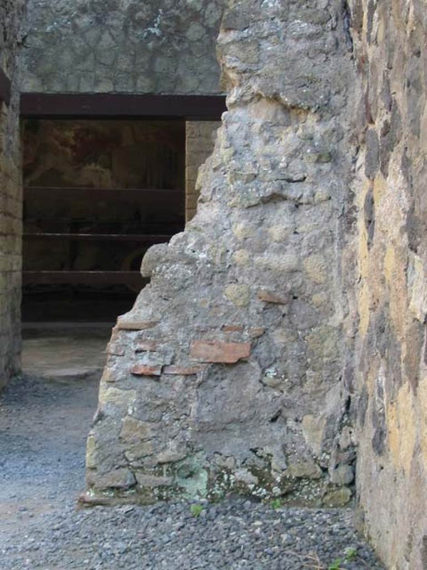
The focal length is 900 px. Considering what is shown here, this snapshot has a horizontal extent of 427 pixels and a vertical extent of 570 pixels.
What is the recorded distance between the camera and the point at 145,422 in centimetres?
344

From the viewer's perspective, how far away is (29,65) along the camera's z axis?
7.35 meters

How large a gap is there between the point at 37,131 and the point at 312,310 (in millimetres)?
10763

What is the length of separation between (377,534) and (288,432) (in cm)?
72

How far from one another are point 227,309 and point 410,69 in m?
1.41

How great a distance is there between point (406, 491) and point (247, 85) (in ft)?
6.05

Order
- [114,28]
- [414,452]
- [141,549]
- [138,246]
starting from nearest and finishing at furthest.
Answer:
1. [414,452]
2. [141,549]
3. [114,28]
4. [138,246]

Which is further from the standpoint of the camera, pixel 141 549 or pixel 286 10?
pixel 286 10

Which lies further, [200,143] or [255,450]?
[200,143]

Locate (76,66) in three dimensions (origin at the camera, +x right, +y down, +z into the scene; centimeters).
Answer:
(-114, -182, 750)

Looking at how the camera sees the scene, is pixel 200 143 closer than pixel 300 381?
No

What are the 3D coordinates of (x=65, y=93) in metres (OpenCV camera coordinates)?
(-1.22, -1.58, 7.42)

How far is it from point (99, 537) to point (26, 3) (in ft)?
17.3

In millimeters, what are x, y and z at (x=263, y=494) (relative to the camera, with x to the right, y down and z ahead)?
(190, 787, 3389)

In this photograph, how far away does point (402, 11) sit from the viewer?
244 cm

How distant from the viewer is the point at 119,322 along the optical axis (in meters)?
3.50

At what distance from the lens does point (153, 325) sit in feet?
11.5

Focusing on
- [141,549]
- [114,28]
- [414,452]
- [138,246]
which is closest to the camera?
[414,452]

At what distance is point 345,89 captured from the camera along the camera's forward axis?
349cm

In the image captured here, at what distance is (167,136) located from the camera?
13.7 meters

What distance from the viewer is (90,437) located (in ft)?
11.3

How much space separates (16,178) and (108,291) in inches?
272

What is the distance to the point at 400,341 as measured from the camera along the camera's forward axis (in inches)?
96.4
